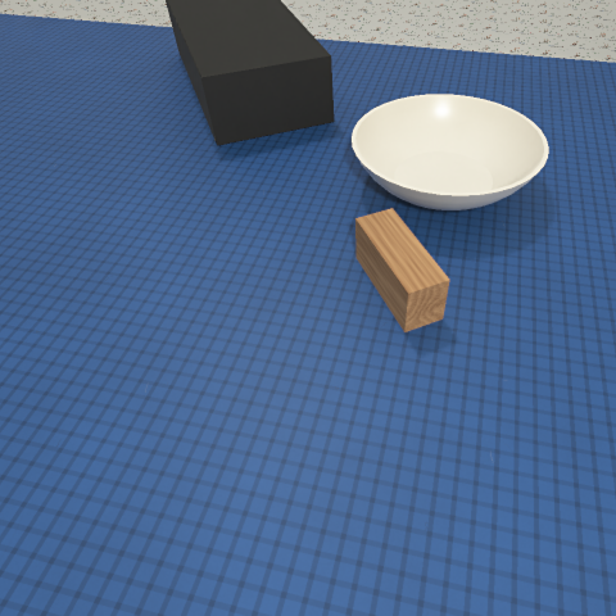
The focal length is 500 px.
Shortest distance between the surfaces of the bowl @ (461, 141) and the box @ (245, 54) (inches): 2.3 inches
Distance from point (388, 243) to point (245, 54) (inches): 9.1 inches
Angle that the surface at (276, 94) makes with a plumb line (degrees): 0 degrees
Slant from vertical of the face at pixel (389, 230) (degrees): 90 degrees
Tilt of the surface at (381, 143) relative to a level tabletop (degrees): 47 degrees
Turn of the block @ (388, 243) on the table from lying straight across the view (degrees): 70 degrees
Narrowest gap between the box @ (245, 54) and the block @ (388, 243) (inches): 6.8 inches
